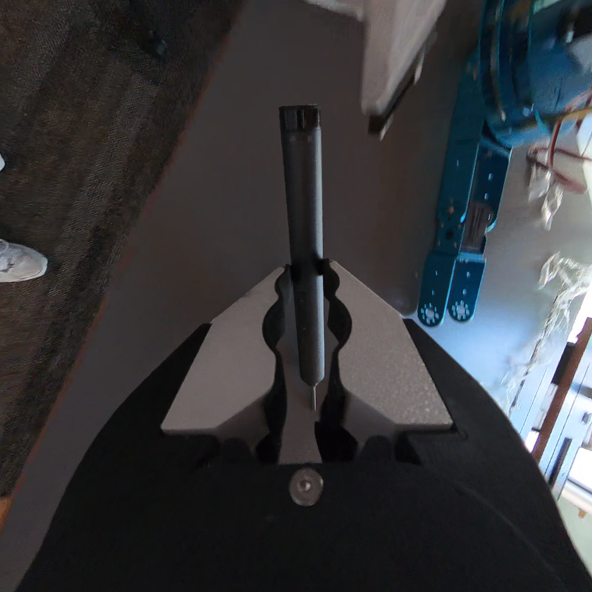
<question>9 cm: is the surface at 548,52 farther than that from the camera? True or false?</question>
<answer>True</answer>
